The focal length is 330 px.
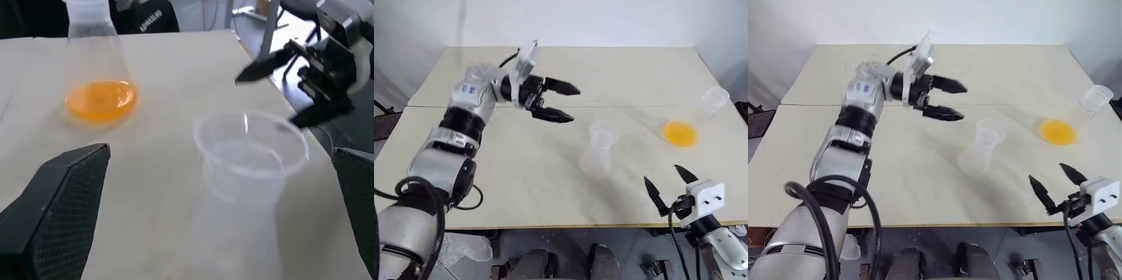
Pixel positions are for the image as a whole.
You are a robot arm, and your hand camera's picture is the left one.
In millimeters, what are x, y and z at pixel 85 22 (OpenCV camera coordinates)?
(-118, -137, 384)

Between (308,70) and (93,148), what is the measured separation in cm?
29.7

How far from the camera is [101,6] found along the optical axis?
37.5 cm

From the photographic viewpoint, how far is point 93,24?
38.5cm

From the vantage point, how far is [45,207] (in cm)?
6.4

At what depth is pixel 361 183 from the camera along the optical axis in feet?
0.277

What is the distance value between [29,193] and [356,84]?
0.322 m

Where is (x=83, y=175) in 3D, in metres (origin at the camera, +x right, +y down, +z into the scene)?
(-0.025, 0.009, 0.080)

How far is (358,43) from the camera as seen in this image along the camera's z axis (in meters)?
0.290

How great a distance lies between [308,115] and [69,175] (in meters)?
0.305

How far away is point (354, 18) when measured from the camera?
0.271 meters

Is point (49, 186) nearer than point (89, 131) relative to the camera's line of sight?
Yes

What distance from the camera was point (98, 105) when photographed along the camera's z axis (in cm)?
44.1

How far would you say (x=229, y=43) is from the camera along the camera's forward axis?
65.0 cm

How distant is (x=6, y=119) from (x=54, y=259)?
43.2 centimetres

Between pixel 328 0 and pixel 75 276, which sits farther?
pixel 328 0

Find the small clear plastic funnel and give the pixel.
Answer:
[249,142]
